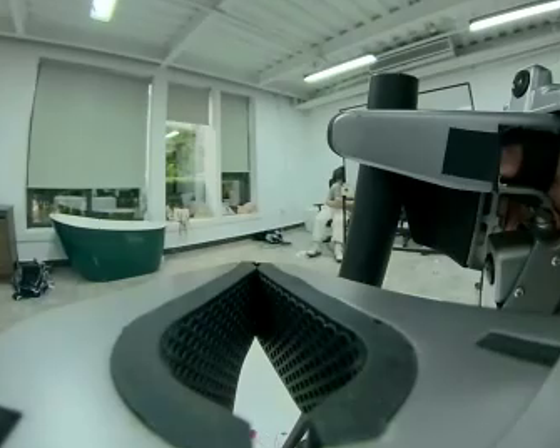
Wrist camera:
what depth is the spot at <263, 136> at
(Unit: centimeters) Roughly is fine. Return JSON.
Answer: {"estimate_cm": 438}
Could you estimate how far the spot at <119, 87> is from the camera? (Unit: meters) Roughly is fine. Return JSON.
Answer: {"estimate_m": 2.63}
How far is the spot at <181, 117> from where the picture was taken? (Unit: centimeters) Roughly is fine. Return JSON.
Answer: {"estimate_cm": 334}
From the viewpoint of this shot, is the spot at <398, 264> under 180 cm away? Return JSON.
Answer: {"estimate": false}
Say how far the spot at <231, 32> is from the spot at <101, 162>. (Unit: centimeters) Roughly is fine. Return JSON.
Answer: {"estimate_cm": 240}
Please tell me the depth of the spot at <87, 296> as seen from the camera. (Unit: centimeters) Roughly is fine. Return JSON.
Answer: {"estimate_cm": 200}
